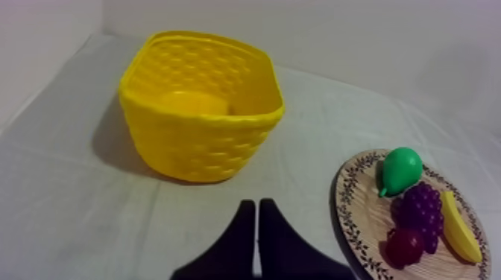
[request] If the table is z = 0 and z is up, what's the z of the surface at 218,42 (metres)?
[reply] About 0.102 m.
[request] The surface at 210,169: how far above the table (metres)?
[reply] About 0.035 m.
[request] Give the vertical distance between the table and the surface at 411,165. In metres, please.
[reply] About 0.056 m.
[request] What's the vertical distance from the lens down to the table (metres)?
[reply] About 0.280 m.
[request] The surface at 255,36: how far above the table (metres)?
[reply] About 0.056 m.
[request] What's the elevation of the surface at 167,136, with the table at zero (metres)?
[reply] About 0.082 m.
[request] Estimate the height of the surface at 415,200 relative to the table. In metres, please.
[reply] About 0.042 m.
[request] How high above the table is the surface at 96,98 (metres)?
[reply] About 0.000 m.
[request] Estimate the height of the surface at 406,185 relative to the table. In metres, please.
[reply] About 0.030 m.
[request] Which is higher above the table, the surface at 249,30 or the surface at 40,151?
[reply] The surface at 249,30.
